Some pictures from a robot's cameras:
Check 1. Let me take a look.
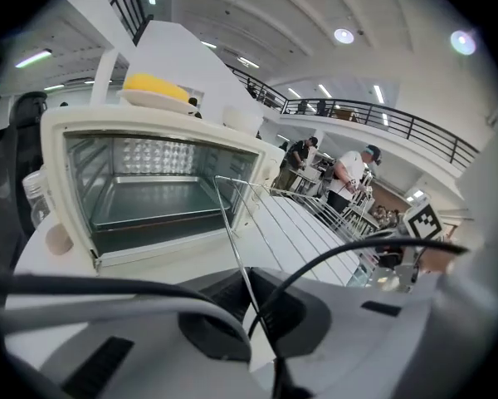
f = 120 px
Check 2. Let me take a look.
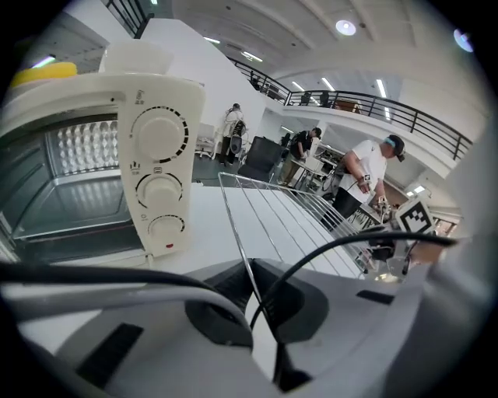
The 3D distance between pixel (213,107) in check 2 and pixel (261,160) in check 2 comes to 230.3 cm.
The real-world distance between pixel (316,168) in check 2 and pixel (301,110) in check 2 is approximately 333.9 cm.
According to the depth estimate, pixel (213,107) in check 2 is 263.3 cm from the camera.
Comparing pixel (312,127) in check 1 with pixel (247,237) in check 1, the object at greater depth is pixel (312,127) in check 1.
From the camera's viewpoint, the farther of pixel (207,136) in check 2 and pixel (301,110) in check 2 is pixel (301,110) in check 2.
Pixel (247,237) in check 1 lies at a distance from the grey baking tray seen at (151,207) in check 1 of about 26.1 cm.
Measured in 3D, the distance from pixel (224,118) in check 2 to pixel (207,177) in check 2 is 207.8 cm.
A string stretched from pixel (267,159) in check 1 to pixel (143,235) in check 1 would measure 31.7 cm.
